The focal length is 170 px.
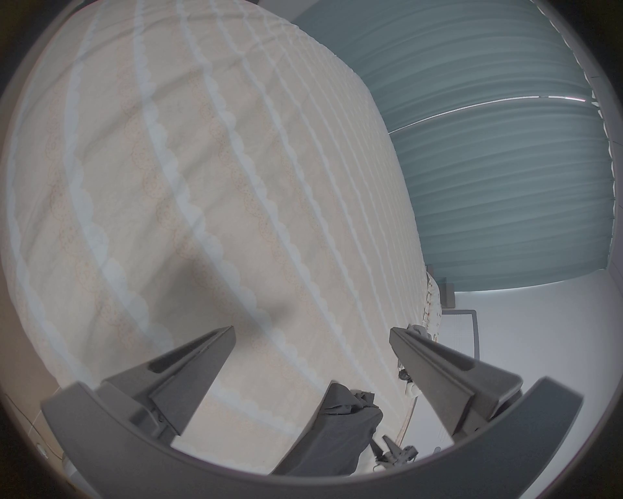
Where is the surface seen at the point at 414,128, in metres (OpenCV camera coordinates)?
(0.832, -0.973, 1.033)

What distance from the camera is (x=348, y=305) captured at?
0.278 meters

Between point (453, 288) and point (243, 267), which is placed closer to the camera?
point (243, 267)

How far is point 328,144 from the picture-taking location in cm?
29.2

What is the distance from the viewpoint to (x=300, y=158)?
0.227 metres

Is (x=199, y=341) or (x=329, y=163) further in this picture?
(x=329, y=163)

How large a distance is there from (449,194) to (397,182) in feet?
2.714

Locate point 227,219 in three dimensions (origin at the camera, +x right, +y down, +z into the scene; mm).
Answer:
(-76, -28, 144)

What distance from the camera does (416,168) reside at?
119.3 centimetres

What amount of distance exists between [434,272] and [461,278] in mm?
313

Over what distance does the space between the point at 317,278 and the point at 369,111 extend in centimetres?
88.7

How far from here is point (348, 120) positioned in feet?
1.307

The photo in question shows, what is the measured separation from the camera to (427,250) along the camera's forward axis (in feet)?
4.866

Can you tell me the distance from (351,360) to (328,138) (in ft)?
1.398

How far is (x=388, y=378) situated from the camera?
1.401 feet

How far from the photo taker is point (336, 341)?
0.244 meters

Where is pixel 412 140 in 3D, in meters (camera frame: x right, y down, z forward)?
(0.830, -0.889, 1.095)

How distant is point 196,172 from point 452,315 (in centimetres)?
190.2

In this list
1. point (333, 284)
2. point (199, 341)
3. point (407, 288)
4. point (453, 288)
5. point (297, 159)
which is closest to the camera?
point (199, 341)

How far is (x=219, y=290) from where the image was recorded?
13.2 centimetres

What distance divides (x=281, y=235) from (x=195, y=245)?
9.3 cm

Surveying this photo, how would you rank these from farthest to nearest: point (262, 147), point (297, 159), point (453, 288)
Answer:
point (453, 288)
point (297, 159)
point (262, 147)

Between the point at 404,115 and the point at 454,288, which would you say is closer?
the point at 404,115
